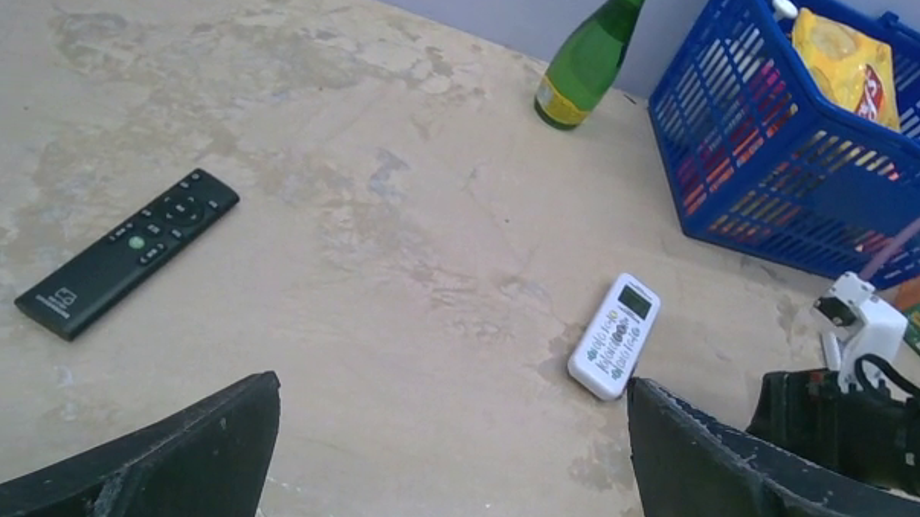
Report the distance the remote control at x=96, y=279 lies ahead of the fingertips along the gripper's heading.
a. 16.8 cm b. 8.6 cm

a

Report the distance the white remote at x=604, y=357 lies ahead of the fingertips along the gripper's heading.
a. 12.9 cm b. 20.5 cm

b

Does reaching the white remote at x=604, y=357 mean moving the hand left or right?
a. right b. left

a

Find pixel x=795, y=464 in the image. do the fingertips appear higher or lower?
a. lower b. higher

b

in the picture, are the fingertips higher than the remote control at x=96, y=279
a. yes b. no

b

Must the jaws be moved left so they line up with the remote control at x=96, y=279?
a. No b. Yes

b

